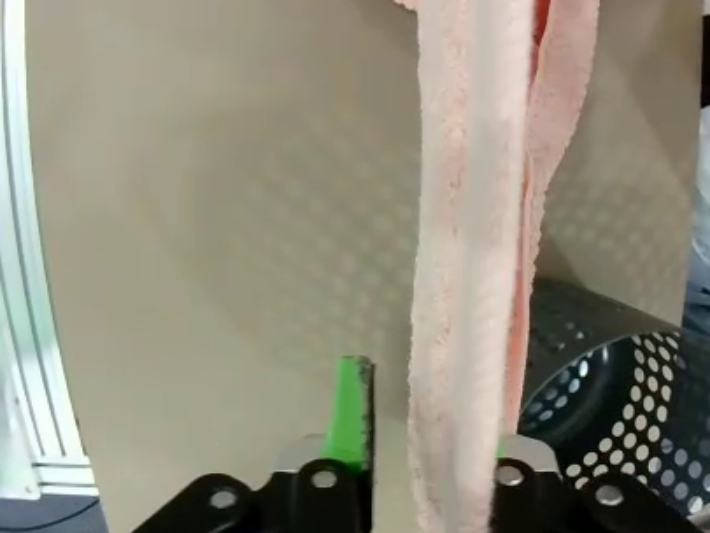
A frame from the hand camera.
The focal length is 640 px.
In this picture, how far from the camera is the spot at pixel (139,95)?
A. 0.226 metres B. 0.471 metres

B. 0.471 metres

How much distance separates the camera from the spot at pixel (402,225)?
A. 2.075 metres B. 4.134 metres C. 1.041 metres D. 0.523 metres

D. 0.523 metres

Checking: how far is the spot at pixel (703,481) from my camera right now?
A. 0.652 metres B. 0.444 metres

B. 0.444 metres

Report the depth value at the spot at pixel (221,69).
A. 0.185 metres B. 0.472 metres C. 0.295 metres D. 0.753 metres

B. 0.472 metres

